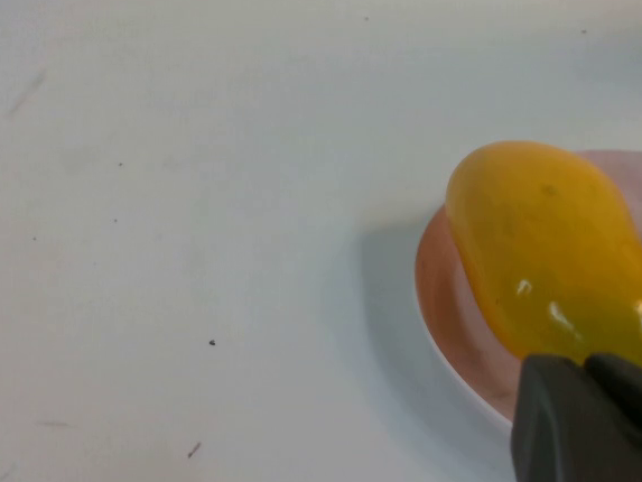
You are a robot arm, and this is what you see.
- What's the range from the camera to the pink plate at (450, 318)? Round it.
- 11 inches
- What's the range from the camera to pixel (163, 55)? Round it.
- 19 inches
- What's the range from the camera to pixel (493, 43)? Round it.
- 19 inches
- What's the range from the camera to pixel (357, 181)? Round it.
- 14 inches
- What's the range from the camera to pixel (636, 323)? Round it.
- 8 inches
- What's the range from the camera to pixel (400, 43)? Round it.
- 19 inches
